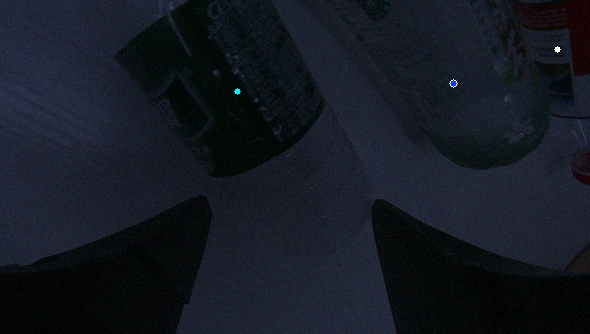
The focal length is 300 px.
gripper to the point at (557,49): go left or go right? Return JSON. {"estimate": "right"}
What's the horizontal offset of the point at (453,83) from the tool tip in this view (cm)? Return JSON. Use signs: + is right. {"right_cm": 7.6}
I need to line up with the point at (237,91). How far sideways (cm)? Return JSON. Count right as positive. {"right_cm": -1.6}
